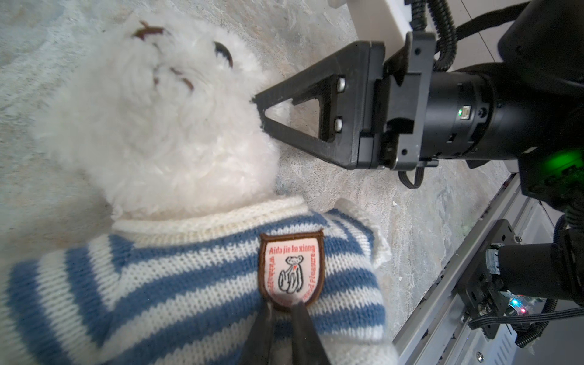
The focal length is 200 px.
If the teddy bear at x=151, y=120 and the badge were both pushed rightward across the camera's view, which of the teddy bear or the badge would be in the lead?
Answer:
the badge
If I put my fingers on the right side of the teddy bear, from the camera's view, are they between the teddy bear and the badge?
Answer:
yes
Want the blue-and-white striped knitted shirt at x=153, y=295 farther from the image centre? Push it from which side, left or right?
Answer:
right
